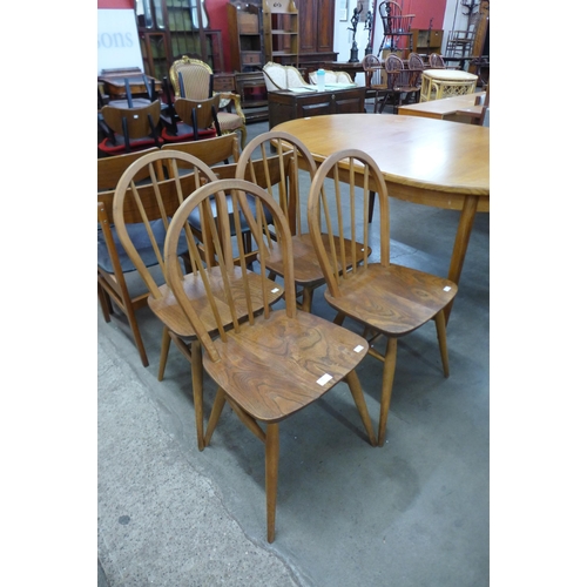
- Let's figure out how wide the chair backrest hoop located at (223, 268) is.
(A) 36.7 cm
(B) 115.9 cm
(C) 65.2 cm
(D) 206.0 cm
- A
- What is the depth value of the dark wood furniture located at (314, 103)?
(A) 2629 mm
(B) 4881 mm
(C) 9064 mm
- B
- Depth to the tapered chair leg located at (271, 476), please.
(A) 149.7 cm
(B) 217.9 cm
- A
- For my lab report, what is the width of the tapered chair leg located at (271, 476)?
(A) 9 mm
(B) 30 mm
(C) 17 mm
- B
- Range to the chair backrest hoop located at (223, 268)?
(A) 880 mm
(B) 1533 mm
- B
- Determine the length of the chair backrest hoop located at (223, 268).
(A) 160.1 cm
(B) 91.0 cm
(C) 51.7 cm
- C
